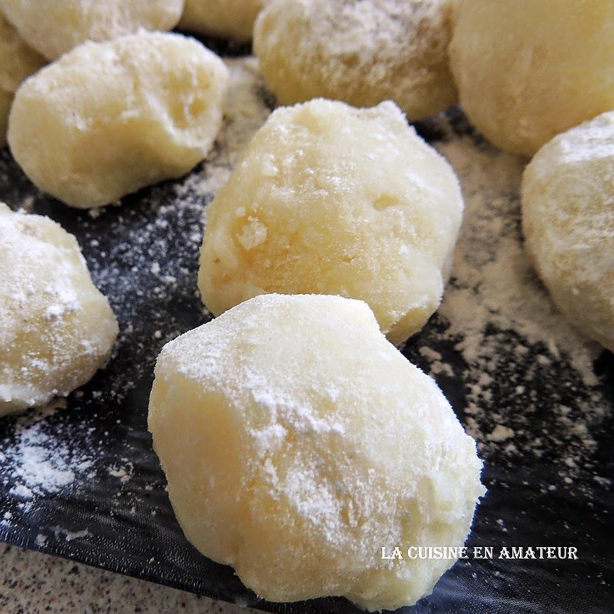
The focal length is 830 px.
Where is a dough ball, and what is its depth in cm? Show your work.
Position in the image: (336, 215)
Edge pixels: (206, 217), (461, 210)
Size in pixels = √((461 - 206)² + (217 - 210)²) = 255 px
Physical size ≈ 5.0 cm
Distance = focal length · physical size / size in pixels = 830 · 5.0 / 255 = 16.3 cm
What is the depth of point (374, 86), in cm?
19.4
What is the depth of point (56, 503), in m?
0.155
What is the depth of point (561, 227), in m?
0.166
